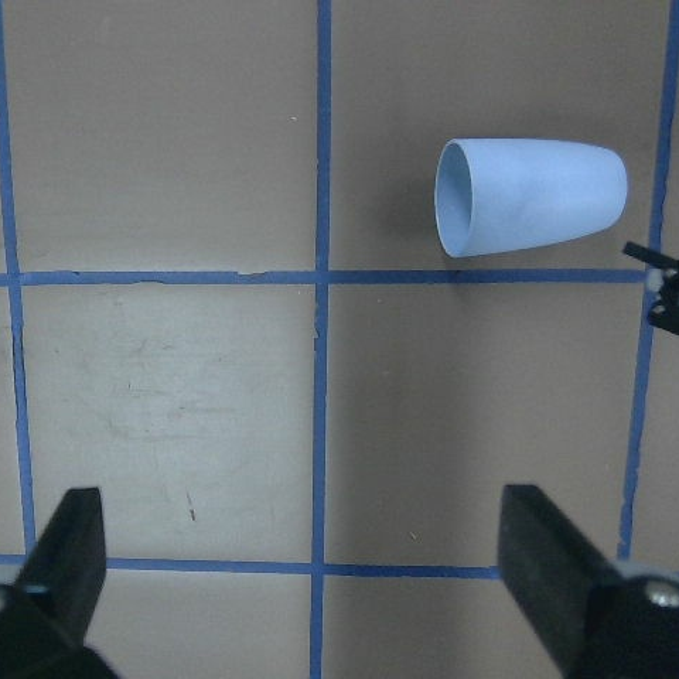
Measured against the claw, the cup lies right.
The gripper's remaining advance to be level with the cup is 0.28 m.
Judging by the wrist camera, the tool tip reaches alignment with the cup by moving up.
